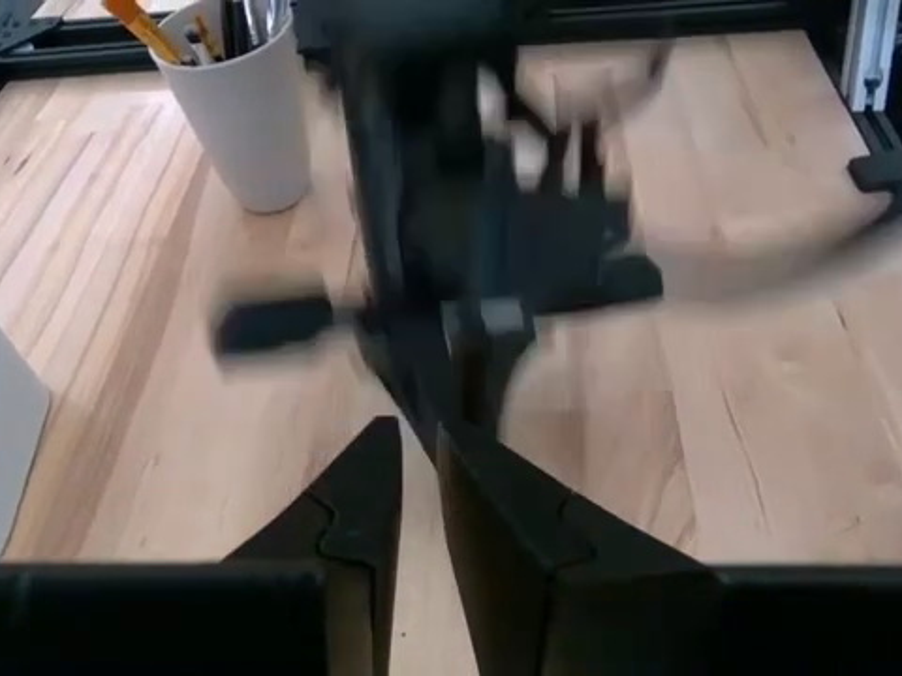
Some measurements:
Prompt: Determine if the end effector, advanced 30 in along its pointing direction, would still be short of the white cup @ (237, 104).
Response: no

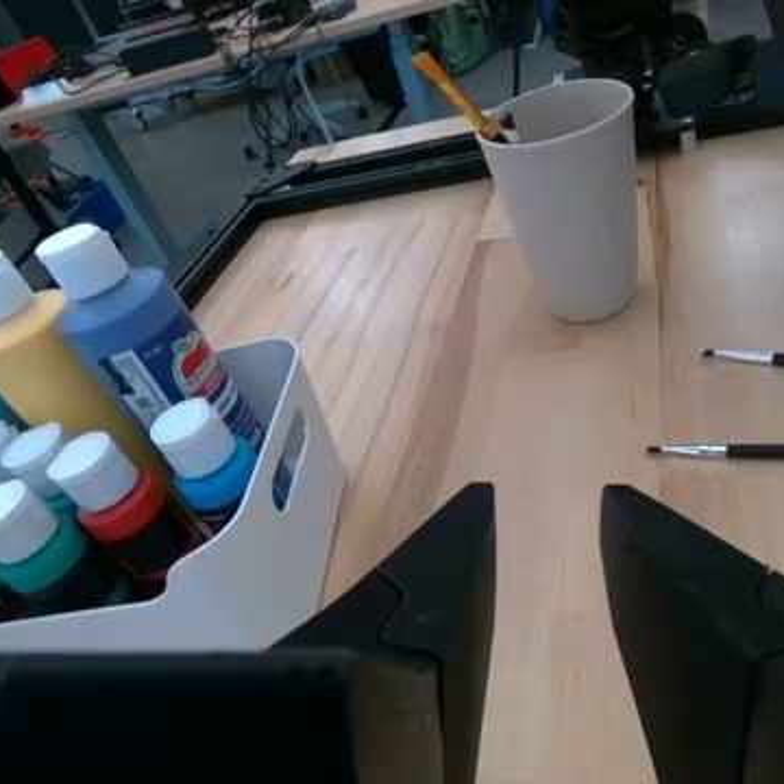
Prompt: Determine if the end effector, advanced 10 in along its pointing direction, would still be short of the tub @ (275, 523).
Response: no

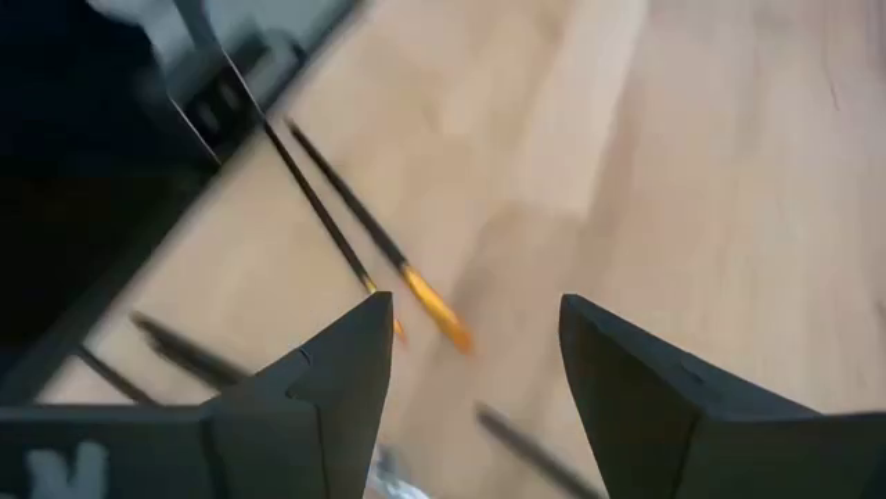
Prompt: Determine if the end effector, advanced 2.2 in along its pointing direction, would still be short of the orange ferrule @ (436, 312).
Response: yes

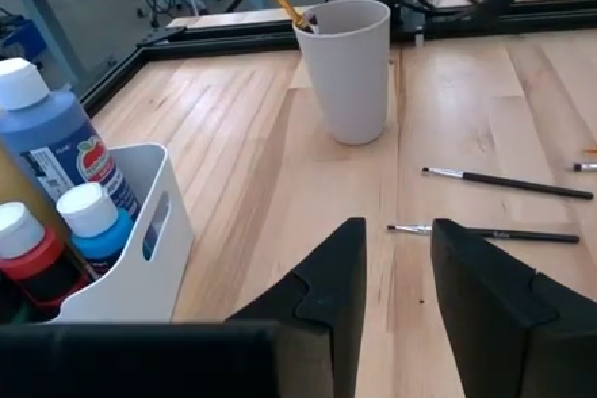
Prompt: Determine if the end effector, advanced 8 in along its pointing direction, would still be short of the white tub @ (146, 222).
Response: no

